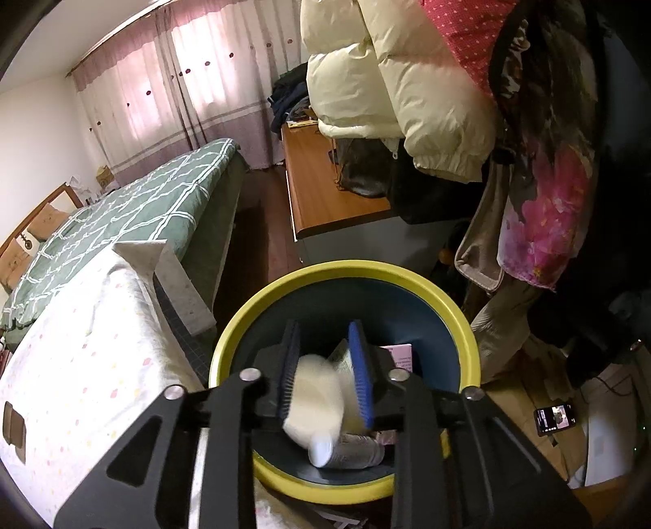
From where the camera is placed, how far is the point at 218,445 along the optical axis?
45 millimetres

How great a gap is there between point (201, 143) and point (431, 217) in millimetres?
2816

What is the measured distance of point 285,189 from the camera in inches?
86.29

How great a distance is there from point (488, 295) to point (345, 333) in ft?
0.87

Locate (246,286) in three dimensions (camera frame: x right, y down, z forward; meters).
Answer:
(-0.442, 0.116, 1.397)

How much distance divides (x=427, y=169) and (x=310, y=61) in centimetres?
21.4

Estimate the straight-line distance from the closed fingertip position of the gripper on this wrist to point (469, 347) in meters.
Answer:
0.13

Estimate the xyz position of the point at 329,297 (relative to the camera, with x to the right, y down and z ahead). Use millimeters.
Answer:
(7, 35, 282)

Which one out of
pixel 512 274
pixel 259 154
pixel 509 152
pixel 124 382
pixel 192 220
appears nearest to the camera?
pixel 124 382

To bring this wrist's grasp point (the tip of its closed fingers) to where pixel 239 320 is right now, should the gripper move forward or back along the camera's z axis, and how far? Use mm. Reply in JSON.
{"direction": "forward", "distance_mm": 107}

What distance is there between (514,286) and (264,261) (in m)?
1.41

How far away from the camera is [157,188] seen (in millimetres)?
1214

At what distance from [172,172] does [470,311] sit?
1.78 meters

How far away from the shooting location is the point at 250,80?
202.3 cm

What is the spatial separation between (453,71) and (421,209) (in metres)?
0.24

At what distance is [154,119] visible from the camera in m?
2.02

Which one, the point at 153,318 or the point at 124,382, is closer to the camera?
the point at 124,382

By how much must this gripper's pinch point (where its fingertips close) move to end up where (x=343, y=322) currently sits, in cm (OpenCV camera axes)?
(2.3, 3.2, 16.8)

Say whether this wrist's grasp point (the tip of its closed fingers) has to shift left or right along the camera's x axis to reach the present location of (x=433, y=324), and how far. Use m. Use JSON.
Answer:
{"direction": "right", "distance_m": 0.108}

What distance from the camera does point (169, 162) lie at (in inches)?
67.25

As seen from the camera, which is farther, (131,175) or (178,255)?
(131,175)

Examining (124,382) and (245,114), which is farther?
(245,114)

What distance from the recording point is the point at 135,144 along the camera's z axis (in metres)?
2.11

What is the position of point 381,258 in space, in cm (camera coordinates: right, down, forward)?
(15.2, -2.1, 64.6)

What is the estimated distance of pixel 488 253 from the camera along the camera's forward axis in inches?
9.77

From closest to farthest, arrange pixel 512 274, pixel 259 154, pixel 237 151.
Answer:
pixel 512 274, pixel 237 151, pixel 259 154

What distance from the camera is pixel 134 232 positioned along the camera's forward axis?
0.79 m
